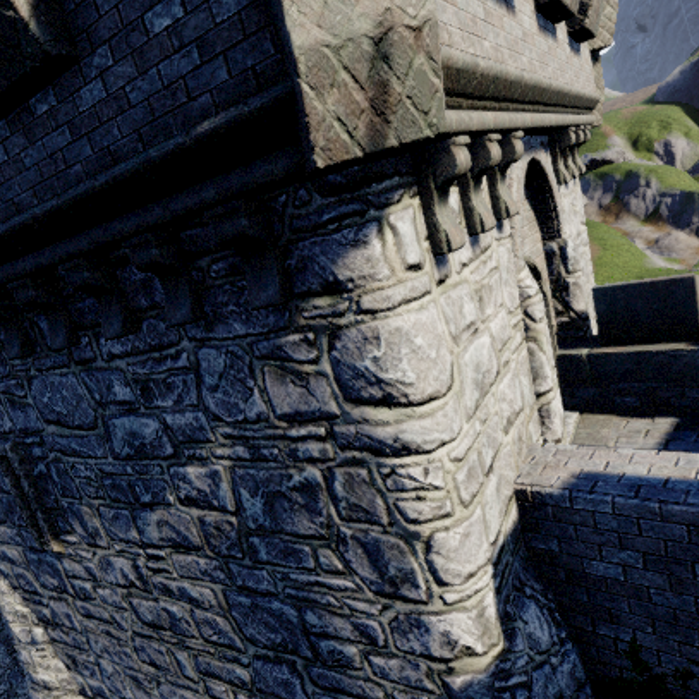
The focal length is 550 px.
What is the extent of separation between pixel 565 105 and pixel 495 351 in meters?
4.84

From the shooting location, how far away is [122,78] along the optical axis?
3.91 m

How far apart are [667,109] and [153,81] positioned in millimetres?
77366

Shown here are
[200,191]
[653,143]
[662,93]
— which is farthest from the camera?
[662,93]

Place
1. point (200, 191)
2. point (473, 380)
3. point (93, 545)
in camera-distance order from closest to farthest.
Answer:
point (200, 191) → point (473, 380) → point (93, 545)

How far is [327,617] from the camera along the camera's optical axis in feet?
18.2

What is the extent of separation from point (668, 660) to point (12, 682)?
21845 millimetres

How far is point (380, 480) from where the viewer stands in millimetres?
4647

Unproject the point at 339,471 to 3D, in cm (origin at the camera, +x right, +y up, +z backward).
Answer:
(-11, -109, -483)

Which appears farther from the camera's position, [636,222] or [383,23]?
[636,222]

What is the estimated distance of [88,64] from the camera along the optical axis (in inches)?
158

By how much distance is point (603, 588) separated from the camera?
5651 mm

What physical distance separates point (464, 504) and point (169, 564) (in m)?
4.01

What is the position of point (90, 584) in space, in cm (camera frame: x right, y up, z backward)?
(-396, -359, -786)

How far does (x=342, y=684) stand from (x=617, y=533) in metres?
3.23

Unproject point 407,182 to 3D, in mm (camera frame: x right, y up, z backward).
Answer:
(426, 1273, -4366)

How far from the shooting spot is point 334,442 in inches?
187

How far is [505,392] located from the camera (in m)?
6.02

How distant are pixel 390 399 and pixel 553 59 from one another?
228 inches

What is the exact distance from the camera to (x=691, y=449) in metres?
7.66

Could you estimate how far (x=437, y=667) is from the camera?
5.06m

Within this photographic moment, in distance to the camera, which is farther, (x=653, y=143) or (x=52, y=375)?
(x=653, y=143)

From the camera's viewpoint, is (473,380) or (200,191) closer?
(200,191)
